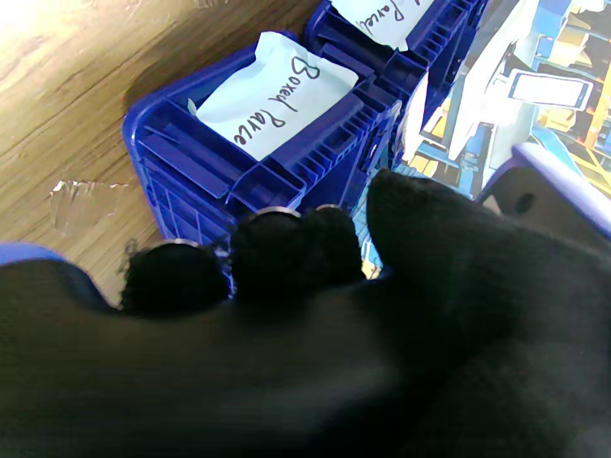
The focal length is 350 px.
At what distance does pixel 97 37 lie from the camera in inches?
8.46

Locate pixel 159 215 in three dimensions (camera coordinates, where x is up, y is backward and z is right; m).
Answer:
(0.013, -0.342, -0.139)

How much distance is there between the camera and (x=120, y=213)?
0.330m

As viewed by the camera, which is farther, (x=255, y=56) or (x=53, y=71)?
(x=255, y=56)

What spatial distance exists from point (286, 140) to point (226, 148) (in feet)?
0.145

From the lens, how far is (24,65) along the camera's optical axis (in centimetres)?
19.3

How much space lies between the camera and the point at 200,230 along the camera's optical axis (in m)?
0.271

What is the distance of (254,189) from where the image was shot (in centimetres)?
23.9

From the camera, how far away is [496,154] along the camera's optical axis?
1.998 feet

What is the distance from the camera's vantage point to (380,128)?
35.1 cm

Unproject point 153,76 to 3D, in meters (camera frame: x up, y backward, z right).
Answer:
(0.114, -0.266, -0.113)

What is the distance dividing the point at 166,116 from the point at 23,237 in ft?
0.436

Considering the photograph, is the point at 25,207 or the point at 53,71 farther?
the point at 25,207

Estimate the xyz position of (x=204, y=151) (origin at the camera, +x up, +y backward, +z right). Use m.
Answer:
(0.054, -0.247, -0.070)

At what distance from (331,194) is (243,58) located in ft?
0.665

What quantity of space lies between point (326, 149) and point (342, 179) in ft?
0.522

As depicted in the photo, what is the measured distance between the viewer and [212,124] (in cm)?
27.1

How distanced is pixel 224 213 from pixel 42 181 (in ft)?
0.409

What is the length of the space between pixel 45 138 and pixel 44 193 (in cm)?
4.3

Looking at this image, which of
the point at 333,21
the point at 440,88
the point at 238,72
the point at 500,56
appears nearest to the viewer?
the point at 238,72

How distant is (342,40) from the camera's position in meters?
0.363

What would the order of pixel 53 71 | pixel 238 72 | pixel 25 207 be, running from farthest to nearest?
pixel 238 72 → pixel 25 207 → pixel 53 71

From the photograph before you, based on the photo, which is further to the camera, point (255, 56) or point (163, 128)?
point (255, 56)
